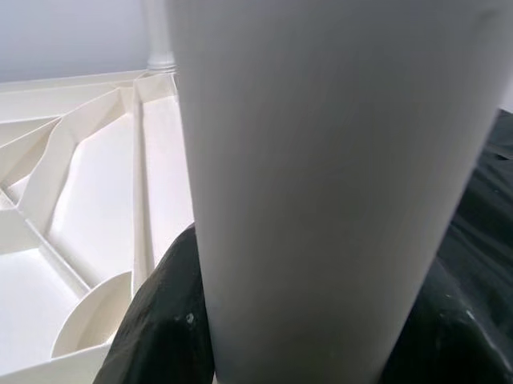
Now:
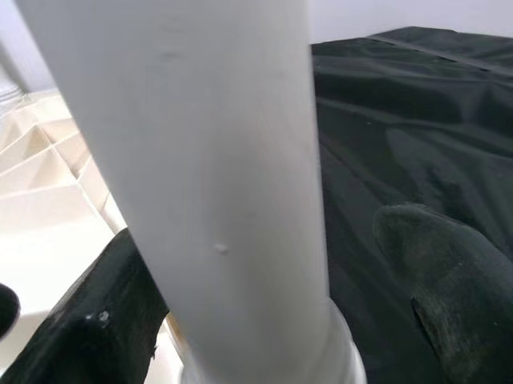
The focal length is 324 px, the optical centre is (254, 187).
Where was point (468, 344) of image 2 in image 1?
out of view
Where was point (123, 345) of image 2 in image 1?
on the gripper
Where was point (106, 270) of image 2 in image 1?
on the gripper
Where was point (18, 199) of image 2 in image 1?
out of view
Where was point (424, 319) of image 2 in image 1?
on the gripper
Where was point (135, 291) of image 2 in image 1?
on the gripper
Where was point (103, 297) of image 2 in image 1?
on the gripper
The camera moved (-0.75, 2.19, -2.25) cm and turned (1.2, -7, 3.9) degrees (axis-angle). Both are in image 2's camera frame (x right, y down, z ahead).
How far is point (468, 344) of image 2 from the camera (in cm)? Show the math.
In image 1: out of view, so can't triangulate
Depth ~ 6.1 cm
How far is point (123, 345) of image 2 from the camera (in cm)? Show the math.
In image 1: it moves with the camera, so can't triangulate
Depth ~ 6.0 cm
